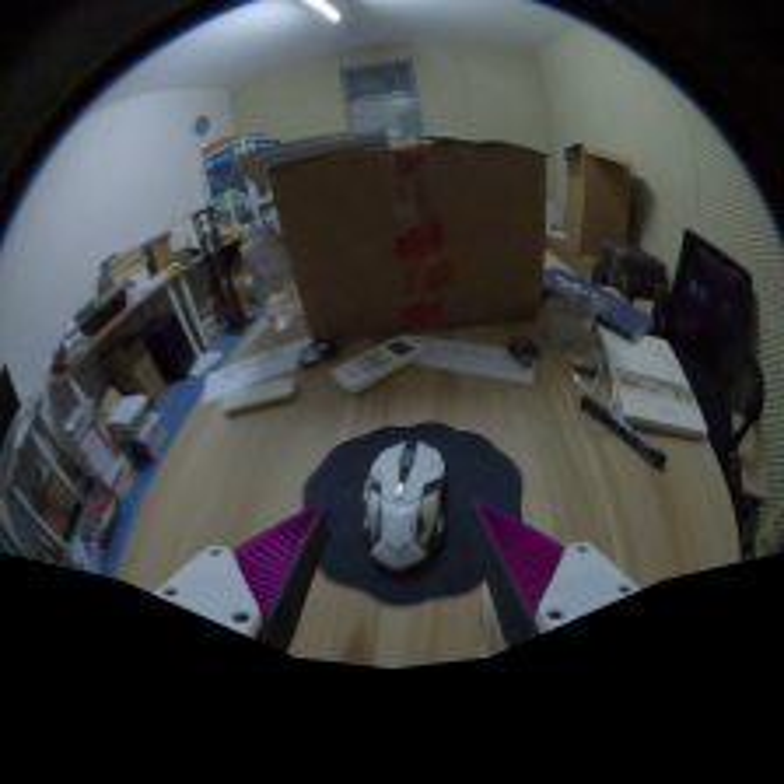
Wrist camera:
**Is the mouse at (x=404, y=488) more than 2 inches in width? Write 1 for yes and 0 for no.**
1

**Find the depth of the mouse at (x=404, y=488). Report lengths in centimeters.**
Approximately 24.8 centimeters

